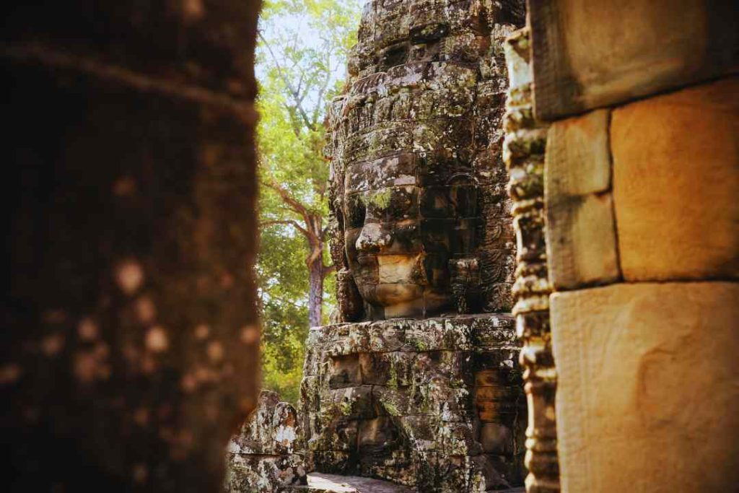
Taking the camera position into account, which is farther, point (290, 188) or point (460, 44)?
point (290, 188)

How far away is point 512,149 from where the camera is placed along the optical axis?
2961mm

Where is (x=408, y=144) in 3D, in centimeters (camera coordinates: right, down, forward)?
(42, -111, 794)

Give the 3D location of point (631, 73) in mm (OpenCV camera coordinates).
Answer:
(942, -623, 2648)

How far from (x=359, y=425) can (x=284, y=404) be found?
5.98 ft

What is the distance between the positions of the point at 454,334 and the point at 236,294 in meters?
6.05

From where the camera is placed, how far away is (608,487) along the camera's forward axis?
2502 millimetres

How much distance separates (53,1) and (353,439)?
267 inches

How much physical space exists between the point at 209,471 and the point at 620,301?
5.98ft

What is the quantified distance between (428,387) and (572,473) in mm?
4388

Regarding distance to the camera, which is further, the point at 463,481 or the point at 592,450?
the point at 463,481

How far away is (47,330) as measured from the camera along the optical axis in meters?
0.97

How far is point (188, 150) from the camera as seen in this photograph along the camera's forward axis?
112 cm

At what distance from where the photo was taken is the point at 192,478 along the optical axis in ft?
3.52

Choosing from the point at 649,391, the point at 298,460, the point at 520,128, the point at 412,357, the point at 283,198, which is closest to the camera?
the point at 649,391

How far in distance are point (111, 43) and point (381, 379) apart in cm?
657

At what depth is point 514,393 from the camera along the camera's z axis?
6996 millimetres

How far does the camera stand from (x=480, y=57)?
8211 mm

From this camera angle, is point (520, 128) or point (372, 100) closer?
point (520, 128)

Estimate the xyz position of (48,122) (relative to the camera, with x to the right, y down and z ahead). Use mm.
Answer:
(-430, -166, 986)

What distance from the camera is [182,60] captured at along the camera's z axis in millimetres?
1141

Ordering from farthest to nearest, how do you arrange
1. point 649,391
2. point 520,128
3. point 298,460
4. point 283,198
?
point 283,198, point 298,460, point 520,128, point 649,391

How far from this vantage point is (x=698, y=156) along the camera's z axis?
99.4 inches
